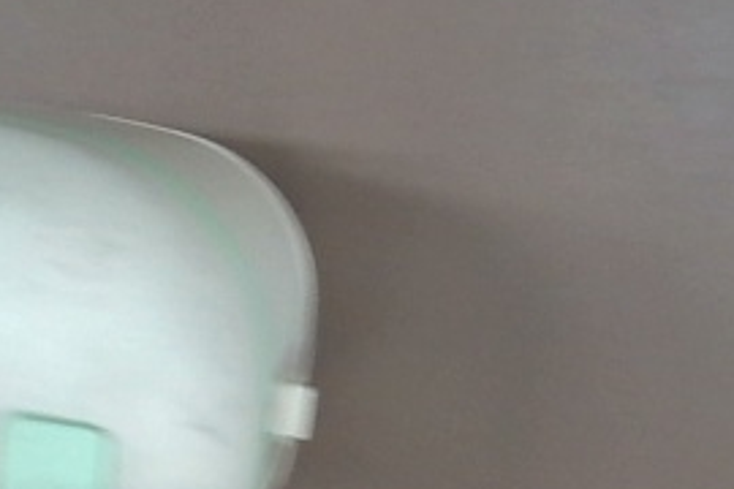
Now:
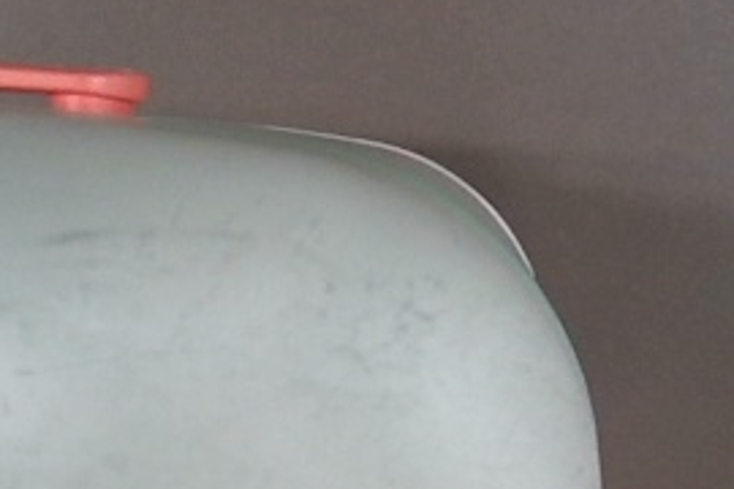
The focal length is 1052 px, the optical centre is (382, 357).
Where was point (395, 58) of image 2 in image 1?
[216, 67]
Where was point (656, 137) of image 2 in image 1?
[418, 141]
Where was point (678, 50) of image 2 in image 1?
[436, 74]
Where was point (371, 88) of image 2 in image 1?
[196, 89]
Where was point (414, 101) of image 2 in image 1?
[230, 102]
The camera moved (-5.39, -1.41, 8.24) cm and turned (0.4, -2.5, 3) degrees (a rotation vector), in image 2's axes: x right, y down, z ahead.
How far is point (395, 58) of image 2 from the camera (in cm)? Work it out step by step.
Match in image 1: (216, 67)
Lens distortion: small
Corrected for the turn = (216, 67) rotated by (-0.4, 2.5, -3) degrees = (248, 84)
Disparity in x = 248 - 395 = -147 px
Pixels from centre = 248 - 382 = -134 px
Depth = (focal length · move right - pixels from centre · move ahead) / disparity = (1052 · (-5.39) - (-134) · 8.24) / (-147) = (-5670.28 - (-1104.16)) / (-147) = -4566.12 / (-147) = 31.1 cm
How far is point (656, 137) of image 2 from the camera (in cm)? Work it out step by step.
Match in image 1: (418, 141)
Lens distortion: small
Corrected for the turn = (418, 141) rotated by (-0.4, 2.5, -3) degrees = (453, 145)
Disparity in x = 453 - 656 = -203 px
Pixels from centre = 453 - 382 = 71 px
Depth = (focal length · move right - pixels from centre · move ahead) / disparity = (1052 · (-5.39) - 71 · 8.24) / (-203) = (-5670.28 - 585.04) / (-203) = -6255.32 / (-203) = 30.8 cm
